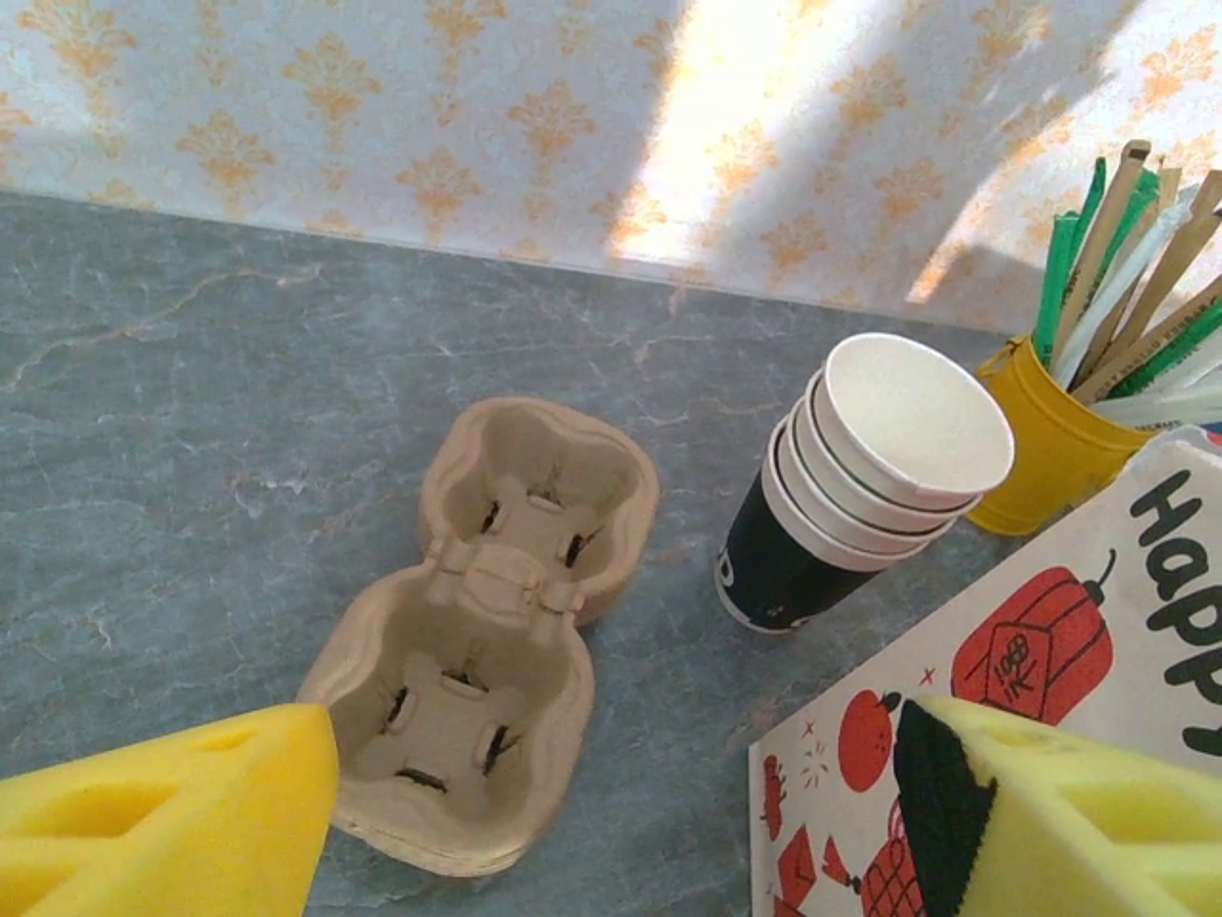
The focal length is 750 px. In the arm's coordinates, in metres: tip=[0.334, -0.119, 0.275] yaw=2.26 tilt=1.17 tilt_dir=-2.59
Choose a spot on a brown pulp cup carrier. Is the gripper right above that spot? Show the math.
Brown pulp cup carrier: pixel (478, 629)
Going straight down, the gripper lands: below the image
Gap right in the image ≈ 0.000 m
Gap up in the image ≈ 0.115 m
Image right, in the arm's axes = (cos(yaw), sin(yaw)) = (cos(2.26), sin(2.26)) = (-0.636, 0.772)
Image up, in the arm's axes = (-sin(yaw), cos(yaw)) = (-0.772, -0.636)
Move = gap right · image right + gap up · image up = 0.000 · (-0.636, 0.772) + 0.115 · (-0.772, -0.636) = (-0.089, -0.073) m
New position = tip + move = (0.334, -0.119) + (-0.089, -0.073) = (0.245, -0.192) m
Length of the move = √((-0.089)² + (-0.073)²) = 0.115 m
Lined up (within 0.02 m)? 0.115 ≥ 0.02, so no
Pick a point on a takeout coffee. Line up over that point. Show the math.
Takeout coffee: pixel (856, 499)
Going straight down, the gripper lands: below the image
Gap right in the image ≈ 0.139 m
Gap up in the image ≈ 0.152 m
Image right, in the arm's axes = (cos(yaw), sin(yaw)) = (cos(2.26), sin(2.26)) = (-0.636, 0.772)
Image up, in the arm's axes = (-sin(yaw), cos(yaw)) = (-0.772, -0.636)
Move = gap right · image right + gap up · image up = 0.139 · (-0.636, 0.772) + 0.152 · (-0.772, -0.636) = (-0.206, 0.011) m
New position = tip + move = (0.334, -0.119) + (-0.206, 0.011) = (0.128, -0.108) m
Length of the move = √((-0.206)² + 0.011²) = 0.206 m
Lined up before moving (within 0.02 m)? 0.206 ≥ 0.02, so no
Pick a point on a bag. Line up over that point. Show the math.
Bag: pixel (1068, 652)
Going straight down, the gripper lands: below the image
Gap right in the image ≈ 0.135 m
Gap up in the image ≈ 0.051 m
Image right, in the arm's axes = (cos(yaw), sin(yaw)) = (cos(2.26), sin(2.26)) = (-0.636, 0.772)
Image up, in the arm's axes = (-sin(yaw), cos(yaw)) = (-0.772, -0.636)
Move = gap right · image right + gap up · image up = 0.135 · (-0.636, 0.772) + 0.051 · (-0.772, -0.636) = (-0.125, 0.072) m
New position = tip + move = (0.334, -0.119) + (-0.125, 0.072) = (0.209, -0.047) m
Length of the move = √((-0.125)² + 0.072²) = 0.144 m
Lined up before moving (within 0.02 m)? 0.144 ≥ 0.02, so no
